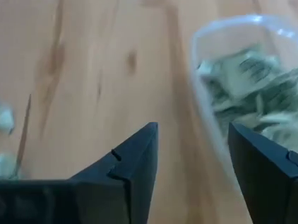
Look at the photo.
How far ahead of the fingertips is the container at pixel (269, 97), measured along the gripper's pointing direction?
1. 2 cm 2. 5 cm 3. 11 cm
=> 2. 5 cm
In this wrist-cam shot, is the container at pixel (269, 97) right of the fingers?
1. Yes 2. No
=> 1. Yes
